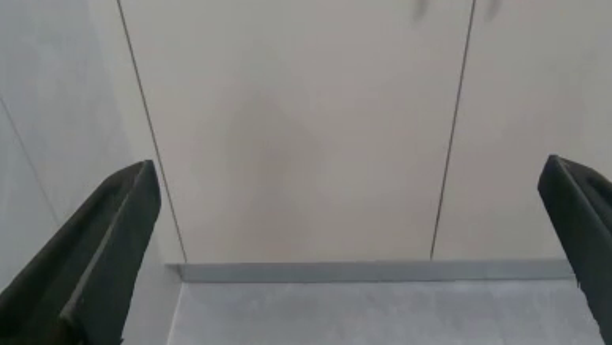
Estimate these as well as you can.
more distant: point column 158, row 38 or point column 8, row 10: point column 158, row 38
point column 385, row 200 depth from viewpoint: 770 millimeters
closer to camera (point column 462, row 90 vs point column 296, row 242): point column 462, row 90
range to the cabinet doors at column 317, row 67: 645 millimeters
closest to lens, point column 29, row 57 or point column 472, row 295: point column 29, row 57
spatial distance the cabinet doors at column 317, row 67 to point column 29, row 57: 313 millimeters
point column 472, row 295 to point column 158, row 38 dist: 670 millimeters
